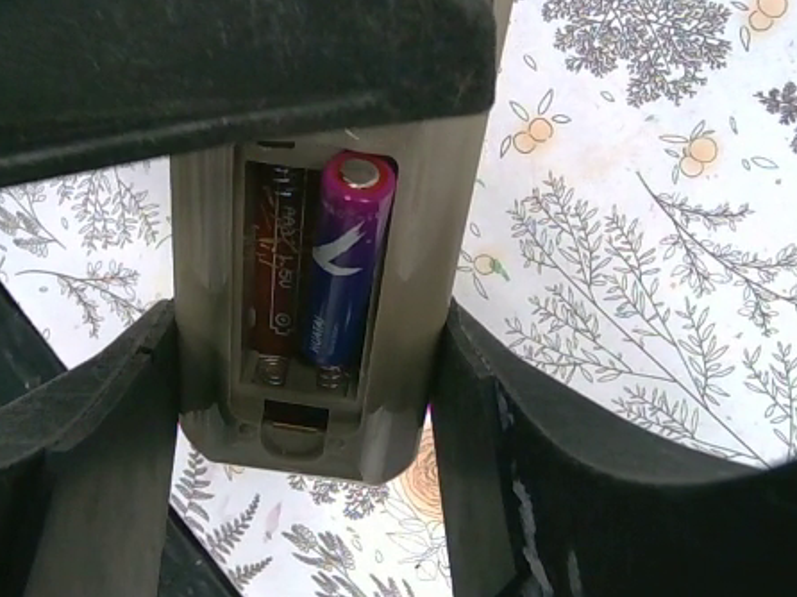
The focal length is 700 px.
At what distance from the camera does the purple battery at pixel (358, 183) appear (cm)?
10.4 centimetres
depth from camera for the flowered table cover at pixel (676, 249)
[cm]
27.0 centimetres
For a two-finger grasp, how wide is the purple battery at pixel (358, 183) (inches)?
0.4 inches
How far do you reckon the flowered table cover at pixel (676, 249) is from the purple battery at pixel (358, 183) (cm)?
21.3 centimetres
